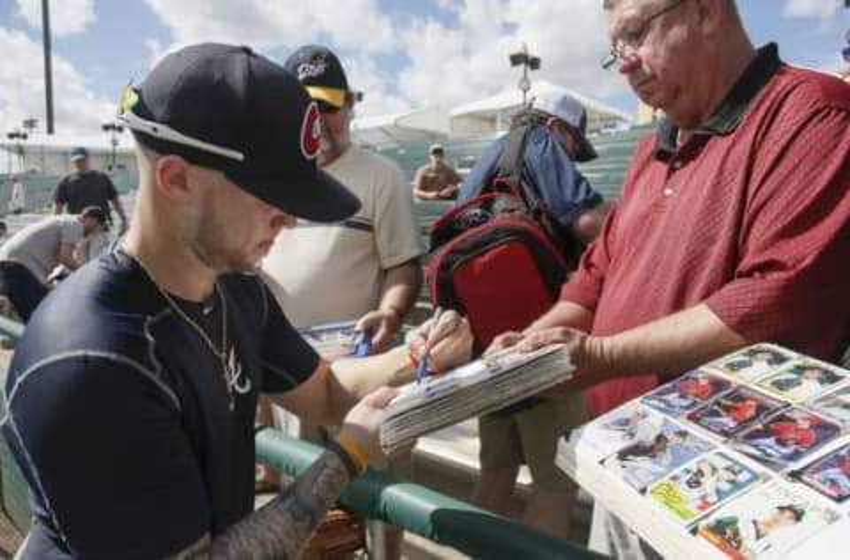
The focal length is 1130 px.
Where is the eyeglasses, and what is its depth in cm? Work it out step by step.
Position in the image: (167, 130)
Endpoints: (119, 105), (243, 160)
Span in the image = sqrt((243 - 119)^2 + (160 - 105)^2) = 136 px
True span: about 13.3 cm
Depth = focal length * true span / span in the image = 1130 * 13.3 / 136 = 110.5 cm
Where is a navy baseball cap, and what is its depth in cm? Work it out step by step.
Position in the image: (238, 126)
Endpoints: (151, 71), (358, 201)
Span in the image = sqrt((358 - 151)^2 + (201 - 71)^2) = 244 px
True span: about 23.8 cm
Depth = focal length * true span / span in the image = 1130 * 23.8 / 244 = 110.2 cm
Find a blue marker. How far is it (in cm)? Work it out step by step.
Position in the image: (425, 350)
Endpoints: (417, 383), (438, 307)
Span in the image = sqrt((438 - 417)^2 + (383 - 307)^2) = 79 px
True span: about 9.4 cm
Depth = focal length * true span / span in the image = 1130 * 9.4 / 79 = 134.5 cm
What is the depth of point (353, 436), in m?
1.215
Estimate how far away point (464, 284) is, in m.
1.786
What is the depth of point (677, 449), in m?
1.012
